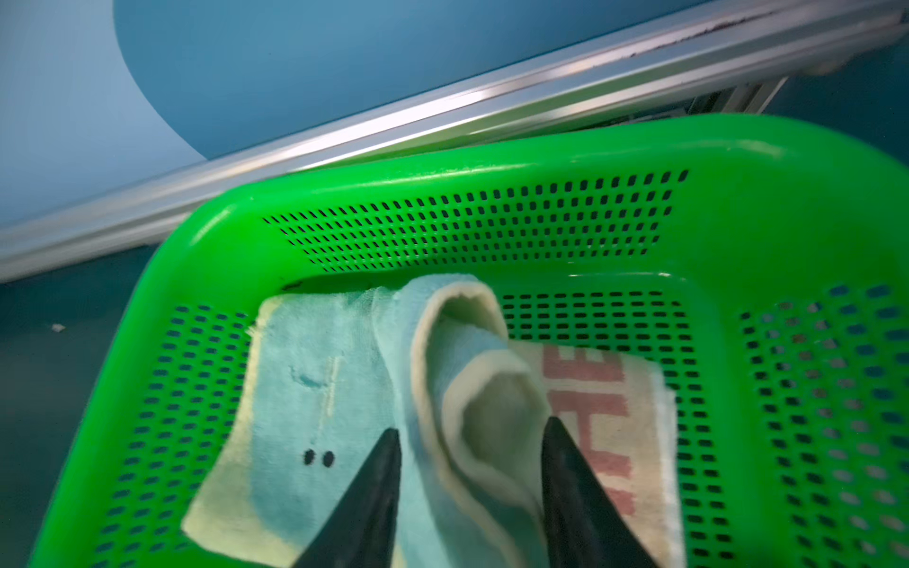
Input: In the photo, do the fingertips sit to the right or to the left of the green basket at x=705, y=243?
A: right
B: left
Output: B: left
Input: Must the gripper travel right to line up horizontally with the towel at x=304, y=440, which stays where it is?
A: Yes
B: No
Output: B: No
Input: Measured from the green basket at x=705, y=243, is the towel at x=304, y=440 up or down in the camera frame?
A: up
B: down
Output: B: down
